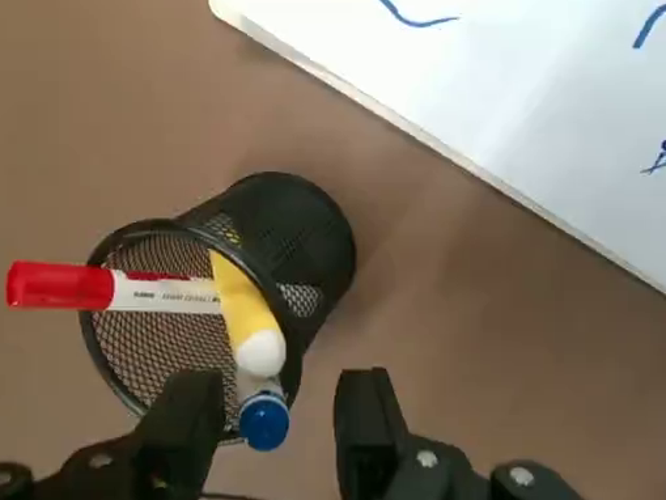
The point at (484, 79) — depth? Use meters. ~0.208 m
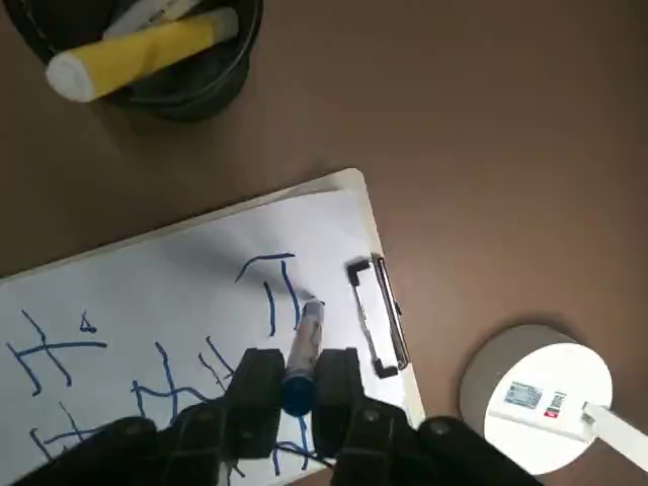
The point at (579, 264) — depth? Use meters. ~0.326 m
